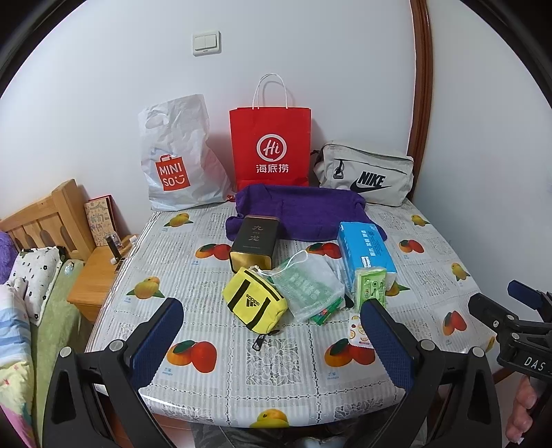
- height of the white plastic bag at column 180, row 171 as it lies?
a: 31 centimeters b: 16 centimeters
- a
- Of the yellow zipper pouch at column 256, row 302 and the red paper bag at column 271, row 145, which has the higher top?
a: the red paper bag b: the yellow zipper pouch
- a
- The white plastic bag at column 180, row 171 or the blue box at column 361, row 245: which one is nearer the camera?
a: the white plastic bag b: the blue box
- b
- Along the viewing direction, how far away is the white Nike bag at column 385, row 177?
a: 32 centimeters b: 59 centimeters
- b
